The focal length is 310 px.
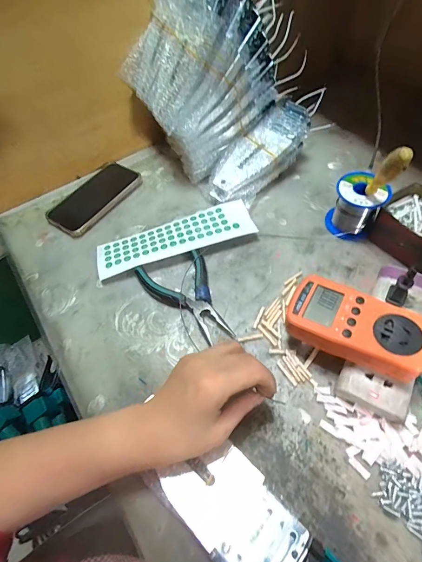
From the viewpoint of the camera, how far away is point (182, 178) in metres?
0.521

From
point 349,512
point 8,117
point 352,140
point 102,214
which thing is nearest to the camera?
point 349,512

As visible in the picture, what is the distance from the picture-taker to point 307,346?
1.152 feet

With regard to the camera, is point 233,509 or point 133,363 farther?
point 133,363

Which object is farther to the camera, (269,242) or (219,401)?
(269,242)

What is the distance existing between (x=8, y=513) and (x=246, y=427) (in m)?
0.211

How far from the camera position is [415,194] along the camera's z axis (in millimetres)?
413

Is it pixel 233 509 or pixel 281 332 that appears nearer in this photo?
pixel 233 509

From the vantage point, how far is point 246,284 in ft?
1.316

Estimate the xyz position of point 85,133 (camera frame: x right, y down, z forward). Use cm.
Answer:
(-20.4, -23.9, 50.3)

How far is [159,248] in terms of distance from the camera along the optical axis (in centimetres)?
42.2

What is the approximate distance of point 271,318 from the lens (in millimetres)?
370

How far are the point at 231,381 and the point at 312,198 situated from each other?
0.345m

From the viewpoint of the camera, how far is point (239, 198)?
46.4 centimetres

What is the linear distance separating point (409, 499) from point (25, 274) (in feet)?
1.630

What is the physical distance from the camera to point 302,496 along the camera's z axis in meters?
0.275

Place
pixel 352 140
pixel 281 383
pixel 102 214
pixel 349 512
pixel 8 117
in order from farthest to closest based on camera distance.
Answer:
pixel 352 140 > pixel 102 214 > pixel 8 117 > pixel 281 383 > pixel 349 512

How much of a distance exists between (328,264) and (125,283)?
27.1 centimetres

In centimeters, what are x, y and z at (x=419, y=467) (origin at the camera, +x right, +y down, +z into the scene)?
(18.9, 16.9, 28.0)

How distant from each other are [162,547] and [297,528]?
11.6 cm

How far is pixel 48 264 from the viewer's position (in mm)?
436

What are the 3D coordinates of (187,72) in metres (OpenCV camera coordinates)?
(-0.029, -0.266, 0.393)

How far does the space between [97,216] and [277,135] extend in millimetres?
302
